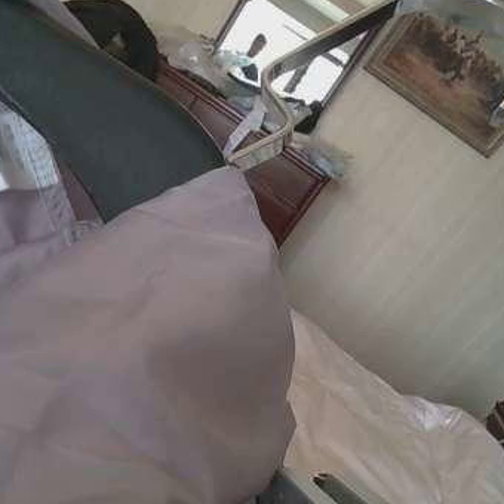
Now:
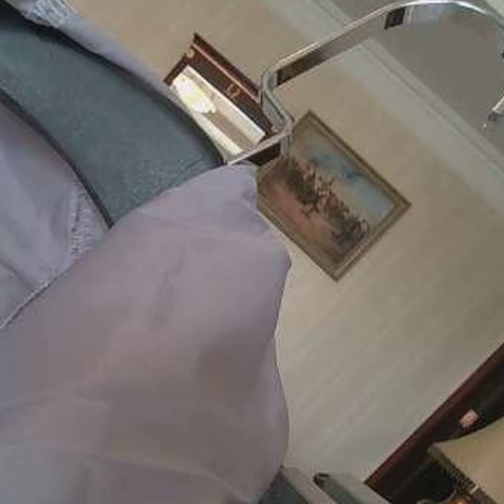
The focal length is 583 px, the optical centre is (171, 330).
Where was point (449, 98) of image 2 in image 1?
out of view
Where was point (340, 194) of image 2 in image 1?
[489, 52]
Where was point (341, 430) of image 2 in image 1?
[501, 324]
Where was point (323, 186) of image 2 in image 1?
[468, 45]
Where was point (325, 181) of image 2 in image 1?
[469, 39]
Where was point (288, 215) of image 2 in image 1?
[425, 88]
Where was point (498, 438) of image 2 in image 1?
out of view
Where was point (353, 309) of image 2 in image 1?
out of view
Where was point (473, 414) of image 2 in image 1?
out of view
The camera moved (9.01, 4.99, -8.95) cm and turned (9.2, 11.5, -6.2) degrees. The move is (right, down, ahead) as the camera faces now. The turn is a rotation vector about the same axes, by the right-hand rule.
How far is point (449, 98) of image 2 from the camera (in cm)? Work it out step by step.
In image 1: out of view, so can't triangulate
Estimated depth ≈ 318.2 cm
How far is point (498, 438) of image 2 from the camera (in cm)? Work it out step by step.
In image 1: out of view, so can't triangulate
Estimated depth ≈ 217.1 cm
